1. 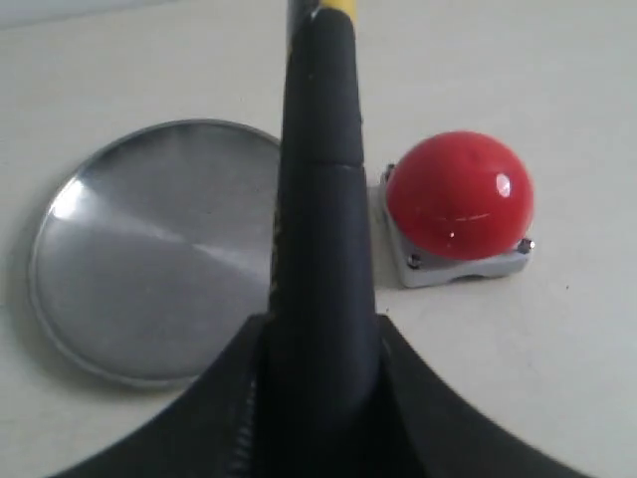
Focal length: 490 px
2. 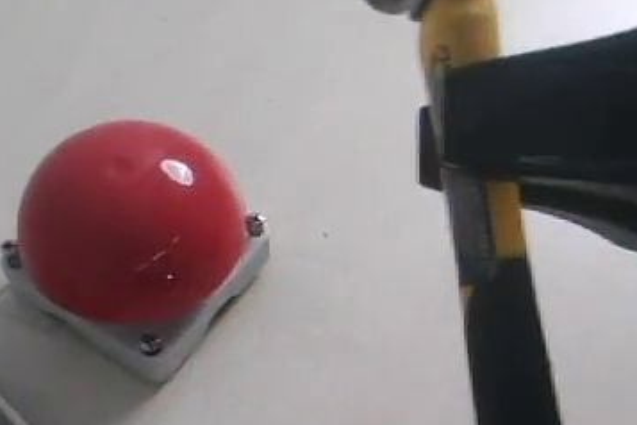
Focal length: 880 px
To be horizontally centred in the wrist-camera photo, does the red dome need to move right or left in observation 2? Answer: Right
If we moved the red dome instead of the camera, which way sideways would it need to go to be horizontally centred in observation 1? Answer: Left
